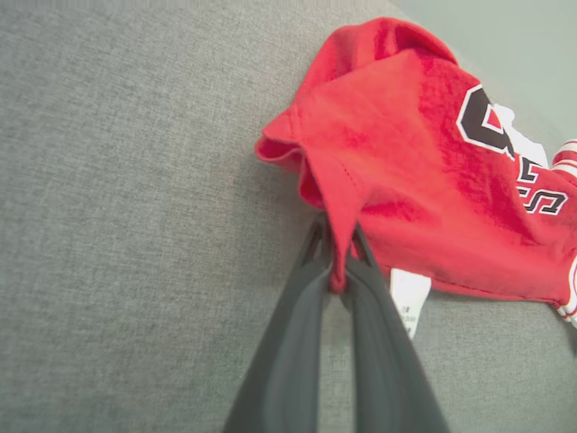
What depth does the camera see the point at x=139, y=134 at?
13.5 centimeters
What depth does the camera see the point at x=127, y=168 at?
12.9 centimeters
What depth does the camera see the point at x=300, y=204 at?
15.6 centimeters
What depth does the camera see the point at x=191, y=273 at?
12.7 centimeters
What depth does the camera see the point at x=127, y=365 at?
11.2 centimeters
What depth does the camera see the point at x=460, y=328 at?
17.8 centimeters
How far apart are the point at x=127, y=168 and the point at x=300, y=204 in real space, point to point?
7.9 centimeters
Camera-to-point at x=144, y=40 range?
15.1 centimeters
